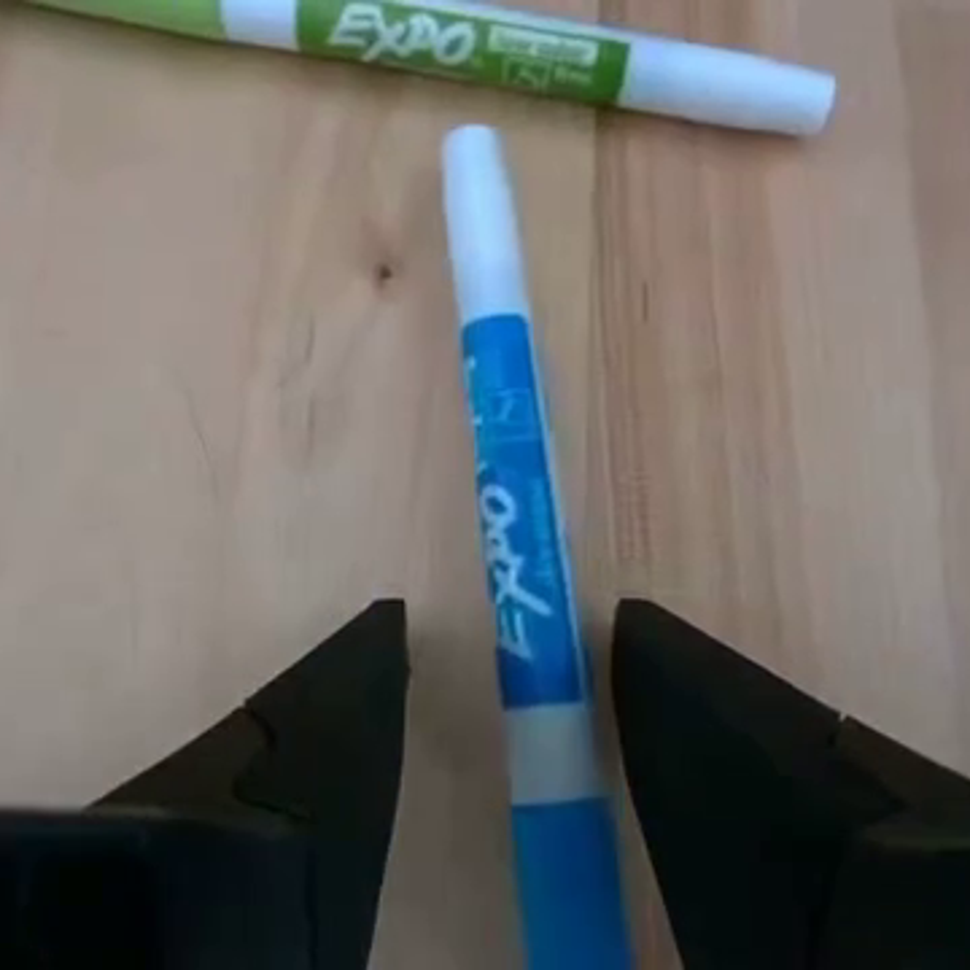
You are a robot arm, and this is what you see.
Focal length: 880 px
* **forward gap from the fingertips along the gripper's axis to the green marker at [526, 52] (centimetres):** 4
* **jaw tip to the blue plastic marker at [561, 820] distance (centimetres):** 2
* **wrist image vertical delta from the gripper axis to the green marker at [526, 52] (centimetres; use signs: + is down):** -7
